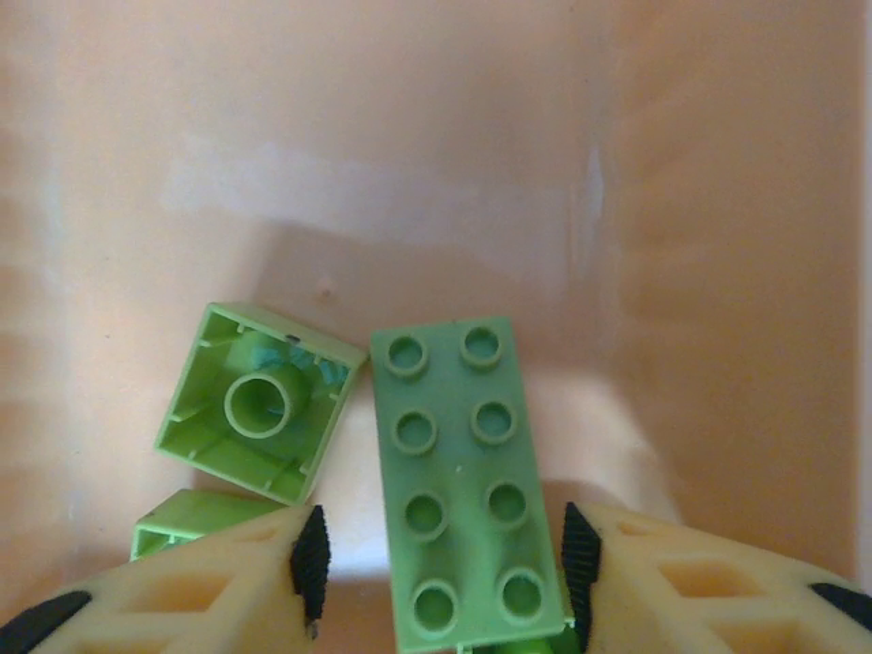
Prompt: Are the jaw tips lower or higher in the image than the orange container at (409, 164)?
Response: lower

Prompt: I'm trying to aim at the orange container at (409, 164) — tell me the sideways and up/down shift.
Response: left: 0.8 centimetres, up: 5.4 centimetres

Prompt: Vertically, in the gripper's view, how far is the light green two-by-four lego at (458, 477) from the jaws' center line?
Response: up: 0.2 centimetres

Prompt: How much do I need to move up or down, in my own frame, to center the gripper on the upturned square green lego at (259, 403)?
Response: up: 0.8 centimetres

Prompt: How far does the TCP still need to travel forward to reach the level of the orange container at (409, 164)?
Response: about 5.8 centimetres

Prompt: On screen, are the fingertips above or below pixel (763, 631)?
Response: above

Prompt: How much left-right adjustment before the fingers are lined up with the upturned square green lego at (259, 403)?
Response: left: 4.0 centimetres

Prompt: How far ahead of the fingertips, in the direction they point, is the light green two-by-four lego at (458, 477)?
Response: about 1.1 centimetres

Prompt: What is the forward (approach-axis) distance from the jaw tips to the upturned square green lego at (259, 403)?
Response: about 2.7 centimetres

